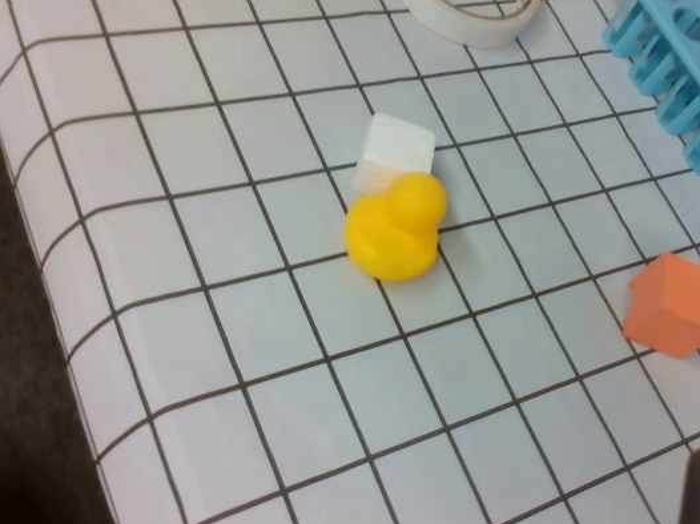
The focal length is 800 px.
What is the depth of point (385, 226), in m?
0.382
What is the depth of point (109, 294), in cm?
35.0
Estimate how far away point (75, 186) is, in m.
0.367
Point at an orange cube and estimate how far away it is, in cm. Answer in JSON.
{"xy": [676, 305], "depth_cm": 40.3}
